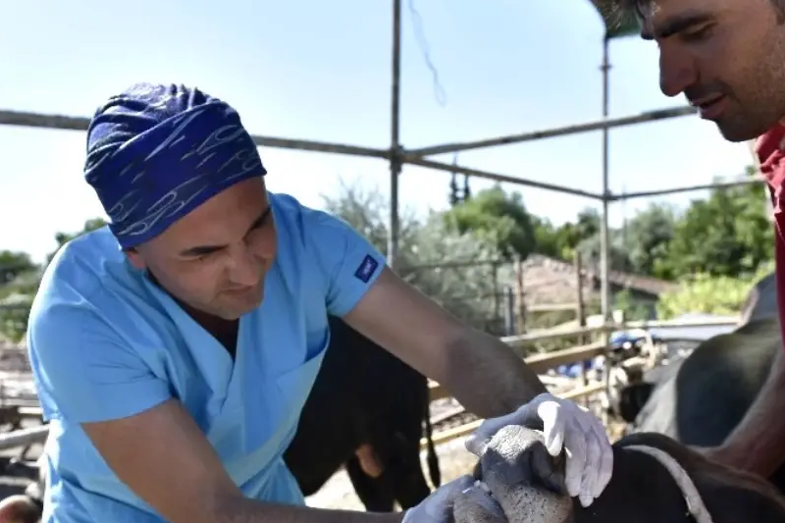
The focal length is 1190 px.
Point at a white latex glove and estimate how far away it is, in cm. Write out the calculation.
Location: (559, 440)
Opposite edges: (491, 418), (611, 465)
Size in pixels = √((611 - 491)² + (465 - 418)²) = 129 px
Real size ≈ 13.6 cm
Depth = focal length × real size / size in pixels = 1190 × 13.6 / 129 = 125.5 cm
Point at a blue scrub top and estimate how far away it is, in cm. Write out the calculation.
Location: (180, 360)
Opposite edges: (46, 495), (353, 229)
Size in pixels = √((353 - 46)² + (495 - 229)²) = 406 px
Real size ≈ 57.4 cm
Depth = focal length × real size / size in pixels = 1190 × 57.4 / 406 = 168.2 cm
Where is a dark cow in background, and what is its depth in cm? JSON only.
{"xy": [348, 433], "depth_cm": 353.4}
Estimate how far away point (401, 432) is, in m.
3.769
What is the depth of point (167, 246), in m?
1.517
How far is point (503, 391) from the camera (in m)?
1.667
